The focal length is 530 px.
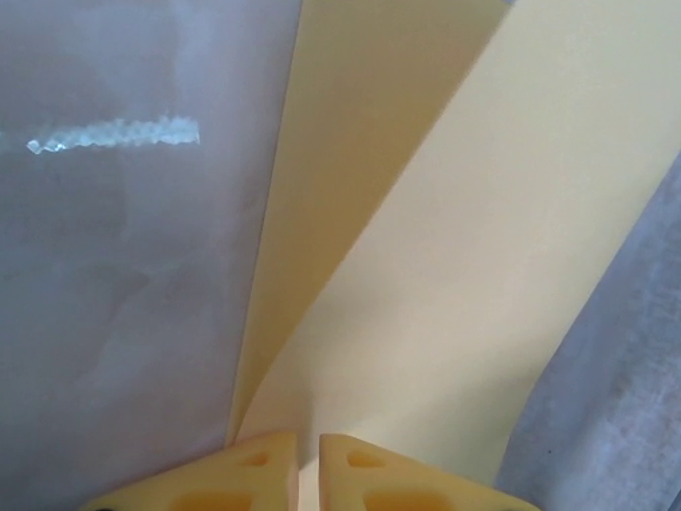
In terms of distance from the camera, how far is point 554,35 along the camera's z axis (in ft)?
0.41

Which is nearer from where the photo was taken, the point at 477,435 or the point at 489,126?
the point at 489,126

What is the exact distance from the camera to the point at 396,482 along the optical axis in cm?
7.1

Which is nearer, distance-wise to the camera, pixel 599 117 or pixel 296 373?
pixel 296 373

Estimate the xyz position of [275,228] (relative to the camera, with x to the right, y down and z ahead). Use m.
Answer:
(-0.010, -0.004, 0.080)

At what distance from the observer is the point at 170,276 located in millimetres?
70

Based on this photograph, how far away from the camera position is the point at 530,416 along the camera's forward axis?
0.558ft

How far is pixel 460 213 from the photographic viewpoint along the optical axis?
0.11 m

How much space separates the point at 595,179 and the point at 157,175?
0.14 metres

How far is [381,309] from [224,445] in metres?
0.04

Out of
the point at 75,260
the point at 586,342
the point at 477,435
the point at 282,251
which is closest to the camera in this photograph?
the point at 75,260

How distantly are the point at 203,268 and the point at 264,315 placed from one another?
0.01 metres

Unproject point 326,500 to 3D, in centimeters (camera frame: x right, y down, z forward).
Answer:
(-0.2, 3.1, 6.6)

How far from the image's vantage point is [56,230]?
5.8cm

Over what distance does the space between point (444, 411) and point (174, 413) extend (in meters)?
0.07

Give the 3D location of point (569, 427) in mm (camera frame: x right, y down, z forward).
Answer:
(84, 64, 199)

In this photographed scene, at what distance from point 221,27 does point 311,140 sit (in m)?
0.02

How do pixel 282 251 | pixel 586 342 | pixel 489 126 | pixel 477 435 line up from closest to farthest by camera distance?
pixel 282 251 < pixel 489 126 < pixel 477 435 < pixel 586 342

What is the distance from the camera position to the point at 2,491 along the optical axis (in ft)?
0.20

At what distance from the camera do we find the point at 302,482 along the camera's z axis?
93mm

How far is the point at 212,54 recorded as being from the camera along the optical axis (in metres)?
0.07

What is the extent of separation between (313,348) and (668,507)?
0.43m

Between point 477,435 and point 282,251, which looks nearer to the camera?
point 282,251
